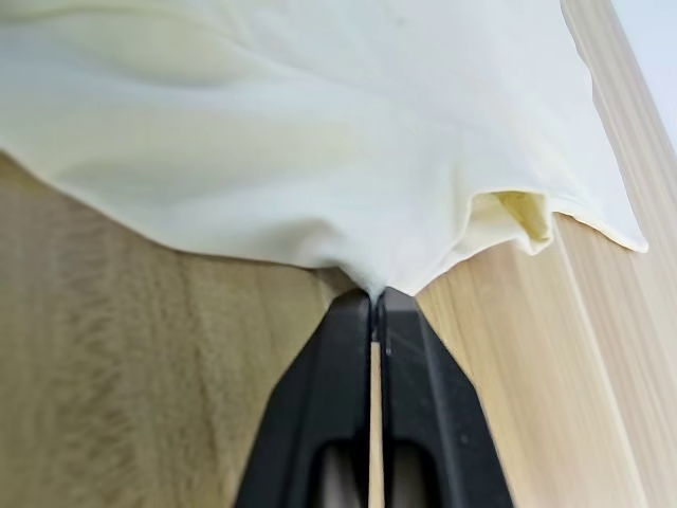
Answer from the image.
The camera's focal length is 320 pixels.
When the point at [524, 234] and the point at [160, 282] are compared by distance to the camera, the closer is the point at [160, 282].
The distance from the camera to the point at [621, 246] comes out to twenty-five centimetres.
Depth-wise, of the point at [248, 246] and the point at [592, 459], the nearer is the point at [248, 246].
